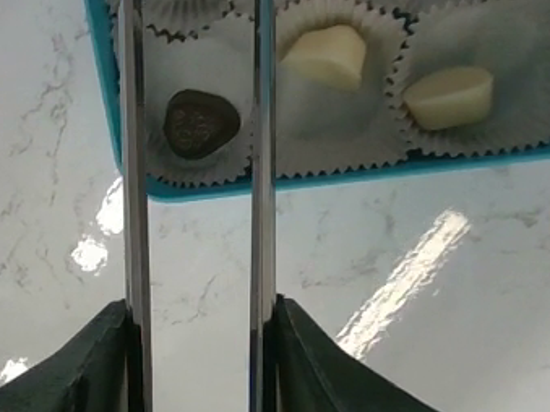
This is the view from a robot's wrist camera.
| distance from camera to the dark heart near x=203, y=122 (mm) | 275 |
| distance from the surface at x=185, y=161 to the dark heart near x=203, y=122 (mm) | 21 |
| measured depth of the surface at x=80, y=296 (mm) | 318 |
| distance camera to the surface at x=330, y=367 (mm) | 102 |
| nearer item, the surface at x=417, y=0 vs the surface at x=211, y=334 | surface at x=417, y=0 |
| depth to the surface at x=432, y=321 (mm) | 313 |
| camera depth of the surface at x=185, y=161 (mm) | 284 |
